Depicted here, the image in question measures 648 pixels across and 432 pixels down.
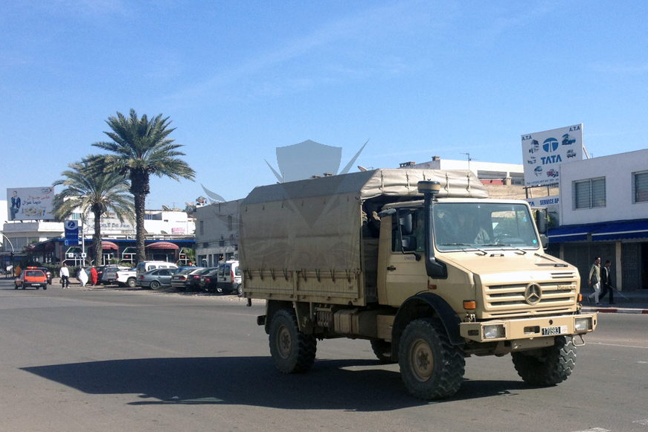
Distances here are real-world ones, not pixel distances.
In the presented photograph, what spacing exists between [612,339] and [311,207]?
7544 millimetres

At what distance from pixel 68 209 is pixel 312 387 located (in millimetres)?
56109

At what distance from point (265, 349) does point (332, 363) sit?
2.46 meters

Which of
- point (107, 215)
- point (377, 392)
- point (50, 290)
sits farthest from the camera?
point (107, 215)

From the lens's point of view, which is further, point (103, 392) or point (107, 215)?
point (107, 215)

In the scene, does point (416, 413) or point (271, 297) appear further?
point (271, 297)

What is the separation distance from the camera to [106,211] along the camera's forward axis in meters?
61.4

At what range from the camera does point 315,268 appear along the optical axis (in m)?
9.96

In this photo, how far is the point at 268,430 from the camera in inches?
273

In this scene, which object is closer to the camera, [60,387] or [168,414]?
[168,414]

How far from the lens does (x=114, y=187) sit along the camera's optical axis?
6072cm

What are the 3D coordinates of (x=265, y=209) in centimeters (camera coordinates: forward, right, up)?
(1120, -94, 11)

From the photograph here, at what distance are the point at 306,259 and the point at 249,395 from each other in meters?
2.23

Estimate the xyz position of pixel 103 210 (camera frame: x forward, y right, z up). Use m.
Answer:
(60.82, -19.36, 0.52)

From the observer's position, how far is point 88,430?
23.1 feet

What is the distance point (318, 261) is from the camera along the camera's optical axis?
32.5ft

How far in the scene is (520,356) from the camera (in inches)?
354

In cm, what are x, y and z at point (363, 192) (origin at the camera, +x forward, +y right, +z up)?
(913, 52, 30)

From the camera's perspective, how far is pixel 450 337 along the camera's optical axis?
7.62 metres

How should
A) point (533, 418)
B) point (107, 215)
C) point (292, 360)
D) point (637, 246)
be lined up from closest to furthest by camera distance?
point (533, 418)
point (292, 360)
point (637, 246)
point (107, 215)

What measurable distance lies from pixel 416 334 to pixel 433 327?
10.7 inches

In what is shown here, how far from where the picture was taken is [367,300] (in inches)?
360

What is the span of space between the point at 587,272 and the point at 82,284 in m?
36.8
